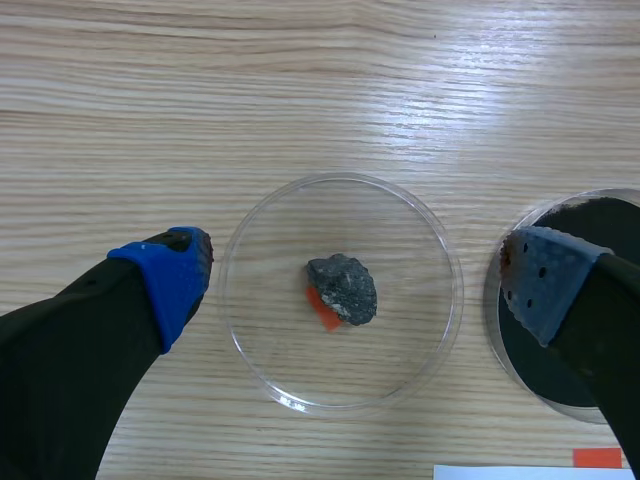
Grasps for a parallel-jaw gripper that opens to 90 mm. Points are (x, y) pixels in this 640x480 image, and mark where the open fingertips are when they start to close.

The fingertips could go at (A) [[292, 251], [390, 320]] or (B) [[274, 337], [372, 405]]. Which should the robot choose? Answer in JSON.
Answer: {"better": "A", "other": "misses"}

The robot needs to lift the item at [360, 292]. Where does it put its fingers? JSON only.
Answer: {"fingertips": [[291, 308], [395, 266]]}

